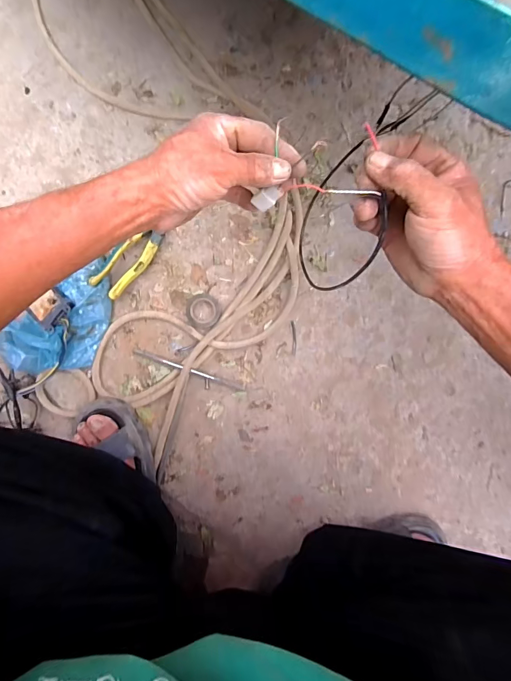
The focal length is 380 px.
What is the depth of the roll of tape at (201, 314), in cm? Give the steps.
Endpoints: (203, 292), (203, 331)
True size ≈ 6.0 cm
Size in pixels = 331 − 292 = 39 px
Distance from the camera = focal length × true size ÷ size in pixels = 380 × 6.0 ÷ 39 = 58.5 cm
